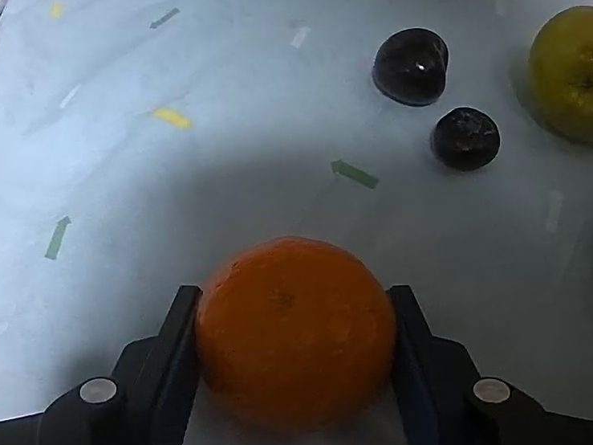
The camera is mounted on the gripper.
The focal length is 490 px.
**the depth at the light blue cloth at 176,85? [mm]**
180

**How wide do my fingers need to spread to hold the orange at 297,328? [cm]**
4.1

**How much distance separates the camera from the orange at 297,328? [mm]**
91

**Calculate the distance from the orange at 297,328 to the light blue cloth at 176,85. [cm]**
11.7

